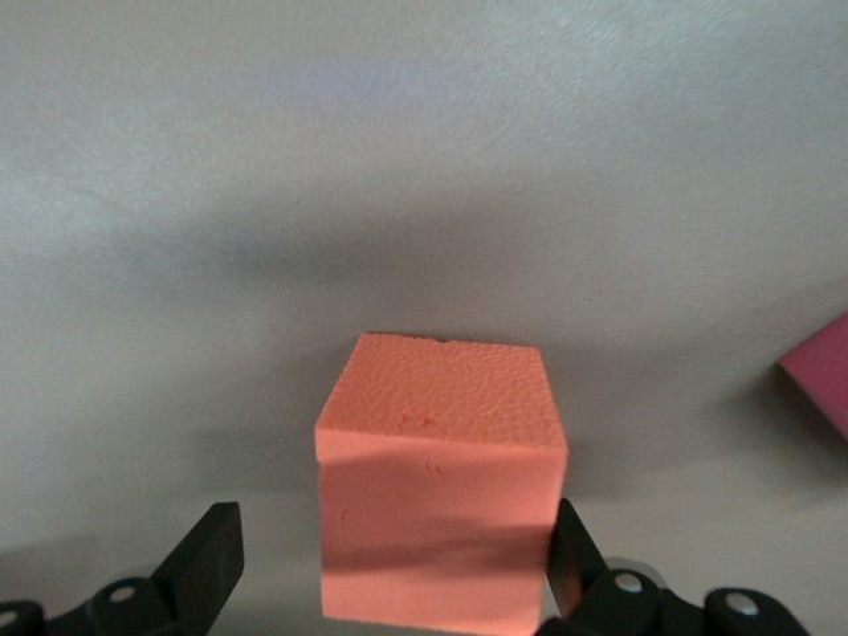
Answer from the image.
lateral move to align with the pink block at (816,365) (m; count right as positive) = 0.128
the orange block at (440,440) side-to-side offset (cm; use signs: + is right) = 1.3
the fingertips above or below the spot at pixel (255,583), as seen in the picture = above
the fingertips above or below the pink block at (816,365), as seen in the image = below
